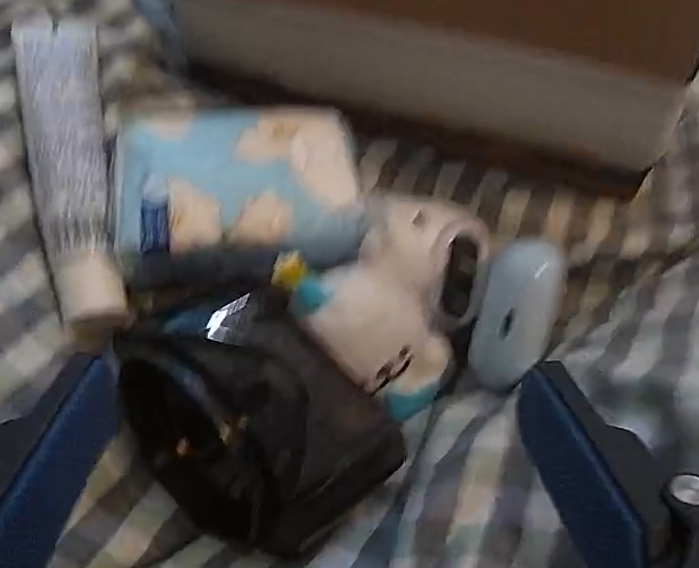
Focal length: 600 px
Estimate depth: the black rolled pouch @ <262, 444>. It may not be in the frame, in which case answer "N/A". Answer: 13.4 centimetres or so.
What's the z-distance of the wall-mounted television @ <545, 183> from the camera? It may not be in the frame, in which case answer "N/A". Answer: N/A
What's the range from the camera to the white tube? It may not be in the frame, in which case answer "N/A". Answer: That's 16.7 centimetres.
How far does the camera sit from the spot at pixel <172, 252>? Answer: Its depth is about 16.2 centimetres.
